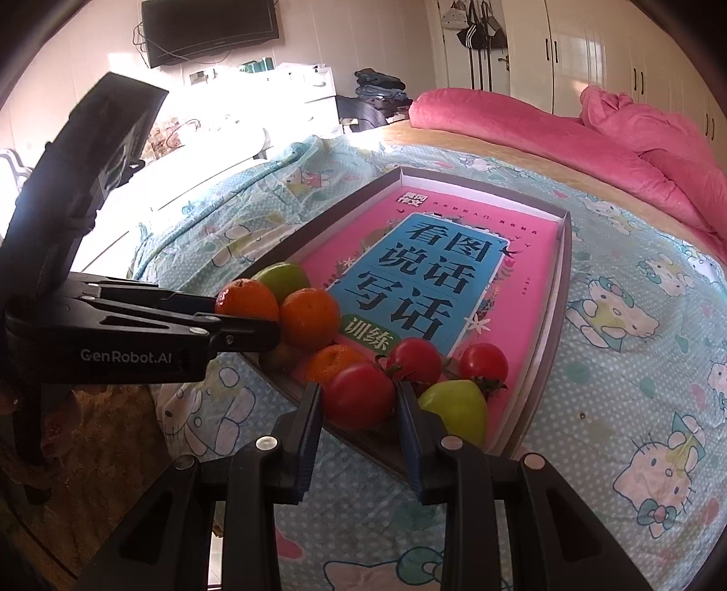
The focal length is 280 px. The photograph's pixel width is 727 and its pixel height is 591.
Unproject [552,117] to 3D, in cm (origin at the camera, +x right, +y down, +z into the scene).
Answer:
(55.4, -58.0, 50.1)

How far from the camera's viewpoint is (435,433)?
8.2 cm

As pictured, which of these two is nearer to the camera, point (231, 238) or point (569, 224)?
point (569, 224)

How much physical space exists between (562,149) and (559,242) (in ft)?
1.578

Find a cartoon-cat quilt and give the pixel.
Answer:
(636,318)

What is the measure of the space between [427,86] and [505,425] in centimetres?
342.1

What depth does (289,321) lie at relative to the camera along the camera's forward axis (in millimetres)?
170

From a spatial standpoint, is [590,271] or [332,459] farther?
[590,271]

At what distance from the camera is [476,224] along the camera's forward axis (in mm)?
269

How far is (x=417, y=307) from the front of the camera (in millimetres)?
201

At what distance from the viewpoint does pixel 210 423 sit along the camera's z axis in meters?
0.167

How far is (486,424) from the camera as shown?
0.113 m

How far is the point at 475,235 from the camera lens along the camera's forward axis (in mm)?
257

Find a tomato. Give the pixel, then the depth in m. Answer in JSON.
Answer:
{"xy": [359, 394], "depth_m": 0.108}

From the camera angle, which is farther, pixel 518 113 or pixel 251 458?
pixel 518 113

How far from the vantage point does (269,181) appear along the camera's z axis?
45.8 cm

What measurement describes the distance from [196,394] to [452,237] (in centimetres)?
26.7

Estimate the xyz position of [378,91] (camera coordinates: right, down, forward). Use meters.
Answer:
(0.130, -1.676, 1.555)

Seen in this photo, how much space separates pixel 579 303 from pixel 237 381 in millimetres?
287
